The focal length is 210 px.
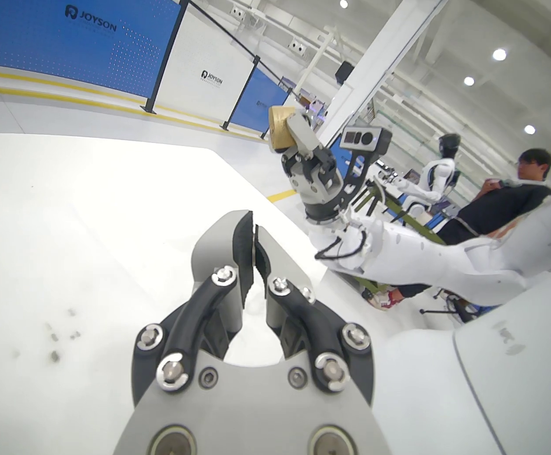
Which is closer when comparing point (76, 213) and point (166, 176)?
point (76, 213)

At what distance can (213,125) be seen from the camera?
3.170 m

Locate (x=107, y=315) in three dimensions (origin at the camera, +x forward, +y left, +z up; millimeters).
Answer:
(222, 195, -103)

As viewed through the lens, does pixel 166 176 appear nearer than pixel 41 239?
No

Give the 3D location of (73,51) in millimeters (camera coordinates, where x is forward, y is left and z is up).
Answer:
(1355, 1547, 1360)

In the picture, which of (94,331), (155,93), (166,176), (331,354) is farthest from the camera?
(155,93)

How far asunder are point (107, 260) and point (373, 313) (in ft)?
7.293

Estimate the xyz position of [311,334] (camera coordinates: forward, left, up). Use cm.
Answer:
(6.7, -1.2, -3.4)

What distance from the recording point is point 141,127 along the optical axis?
1816mm

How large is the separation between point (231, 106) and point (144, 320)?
3.657 meters

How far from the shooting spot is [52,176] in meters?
0.304

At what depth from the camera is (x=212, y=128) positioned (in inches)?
116.48

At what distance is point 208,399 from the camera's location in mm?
52

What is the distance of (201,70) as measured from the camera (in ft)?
7.943

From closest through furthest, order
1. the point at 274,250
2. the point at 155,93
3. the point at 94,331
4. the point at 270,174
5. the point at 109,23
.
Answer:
the point at 274,250 → the point at 94,331 → the point at 109,23 → the point at 155,93 → the point at 270,174

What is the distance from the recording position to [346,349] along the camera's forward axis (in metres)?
0.066

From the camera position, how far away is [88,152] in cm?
39.1

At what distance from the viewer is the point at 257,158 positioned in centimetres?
329.9

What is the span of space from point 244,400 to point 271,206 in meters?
0.683

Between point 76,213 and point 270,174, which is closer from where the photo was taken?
point 76,213

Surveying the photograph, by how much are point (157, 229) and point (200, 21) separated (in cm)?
274.4

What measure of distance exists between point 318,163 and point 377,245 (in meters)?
0.176

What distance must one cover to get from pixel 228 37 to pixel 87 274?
3167 mm
